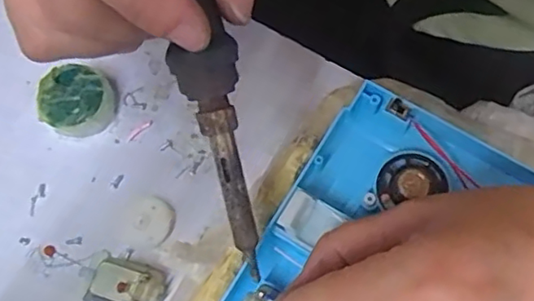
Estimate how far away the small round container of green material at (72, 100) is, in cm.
27.8
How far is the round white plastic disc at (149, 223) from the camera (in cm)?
26.3
